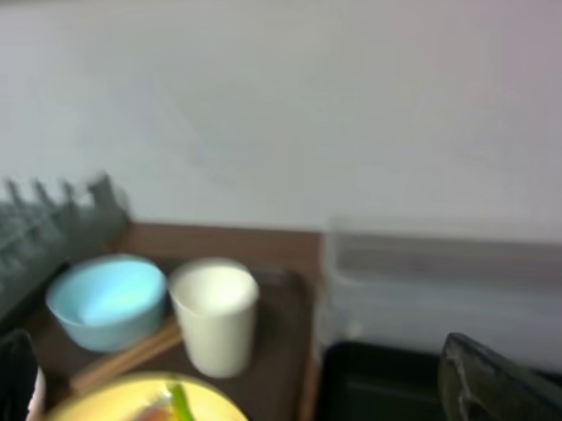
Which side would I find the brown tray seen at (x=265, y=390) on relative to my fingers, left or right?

Right.

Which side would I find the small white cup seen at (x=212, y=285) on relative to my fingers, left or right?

Left.

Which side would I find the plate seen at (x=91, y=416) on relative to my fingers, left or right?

Left.

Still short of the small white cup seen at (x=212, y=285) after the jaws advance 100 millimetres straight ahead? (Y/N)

Y.

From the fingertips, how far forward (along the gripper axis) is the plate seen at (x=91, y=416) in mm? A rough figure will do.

168 millimetres.

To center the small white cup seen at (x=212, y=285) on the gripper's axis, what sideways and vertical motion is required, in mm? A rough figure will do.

21 millimetres left and 153 millimetres down.

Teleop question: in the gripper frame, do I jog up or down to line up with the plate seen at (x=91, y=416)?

Down.

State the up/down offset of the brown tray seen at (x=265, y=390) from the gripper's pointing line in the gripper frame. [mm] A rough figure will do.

219 millimetres down.

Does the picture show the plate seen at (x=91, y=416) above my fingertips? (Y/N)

N.

